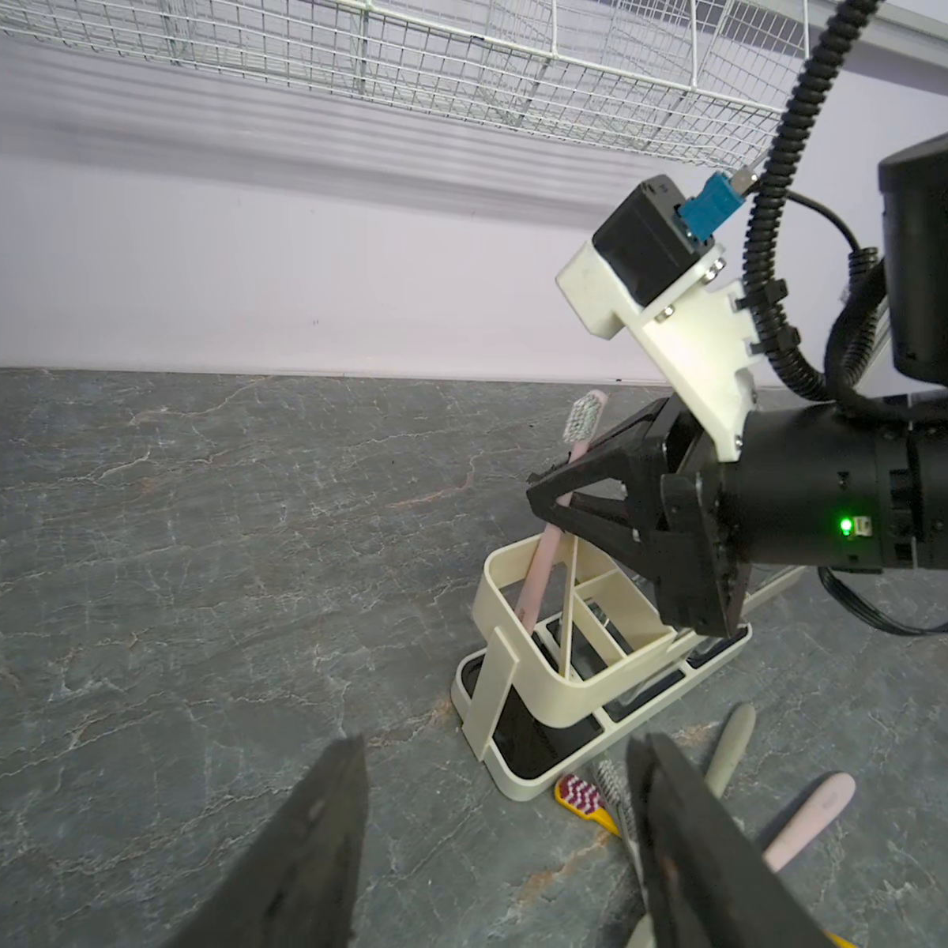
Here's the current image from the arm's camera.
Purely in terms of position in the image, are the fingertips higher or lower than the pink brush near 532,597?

lower

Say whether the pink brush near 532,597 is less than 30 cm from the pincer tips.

yep

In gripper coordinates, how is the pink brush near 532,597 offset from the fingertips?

right by 2.2 cm, down by 9.1 cm and forward by 15.3 cm

